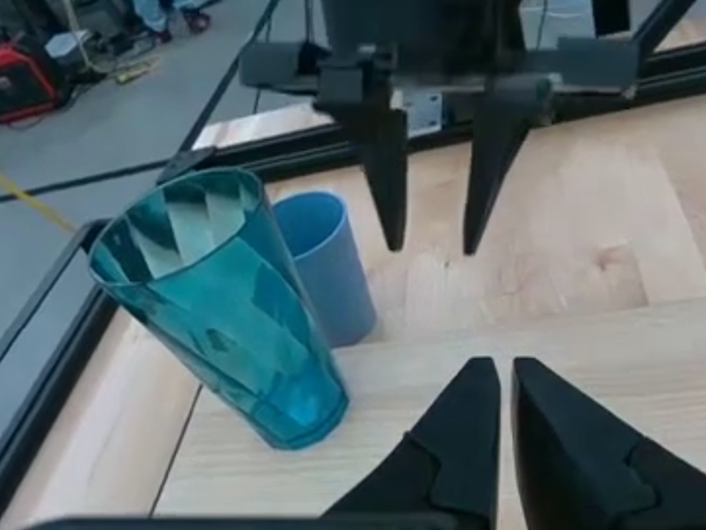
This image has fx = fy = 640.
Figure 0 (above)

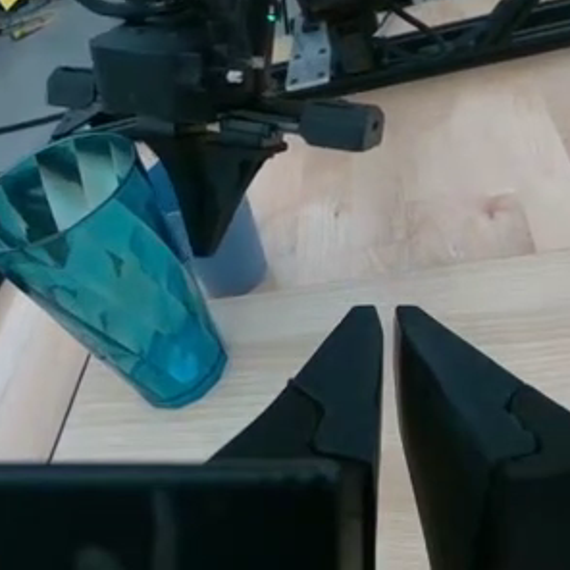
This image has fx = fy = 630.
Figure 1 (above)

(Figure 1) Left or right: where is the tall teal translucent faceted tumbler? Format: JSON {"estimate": "left"}
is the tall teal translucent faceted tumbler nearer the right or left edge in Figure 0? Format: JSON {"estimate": "left"}
